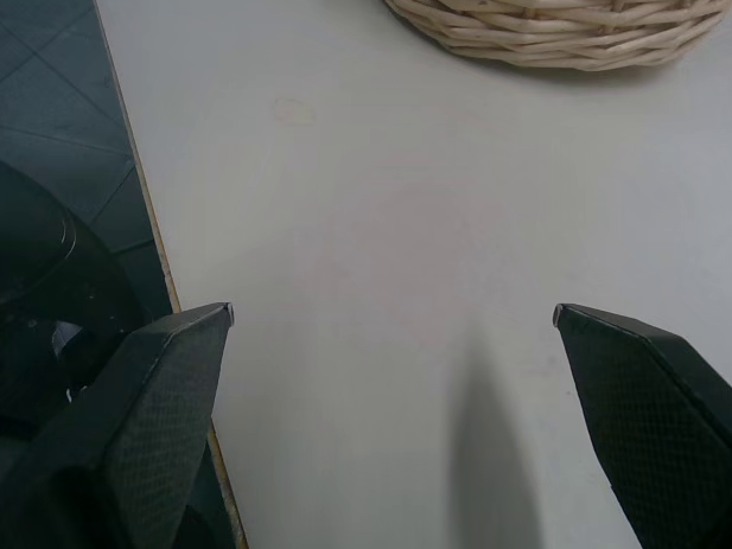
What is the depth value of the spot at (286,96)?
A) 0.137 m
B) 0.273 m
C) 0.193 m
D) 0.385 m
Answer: C
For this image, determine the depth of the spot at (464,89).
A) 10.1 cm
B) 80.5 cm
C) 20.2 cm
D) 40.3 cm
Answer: C
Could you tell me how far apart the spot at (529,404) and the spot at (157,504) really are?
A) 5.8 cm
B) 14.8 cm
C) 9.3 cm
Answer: C
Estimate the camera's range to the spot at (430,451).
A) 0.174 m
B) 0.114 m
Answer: B
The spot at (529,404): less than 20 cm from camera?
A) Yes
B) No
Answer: A
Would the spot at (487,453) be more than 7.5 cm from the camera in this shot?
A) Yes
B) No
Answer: A
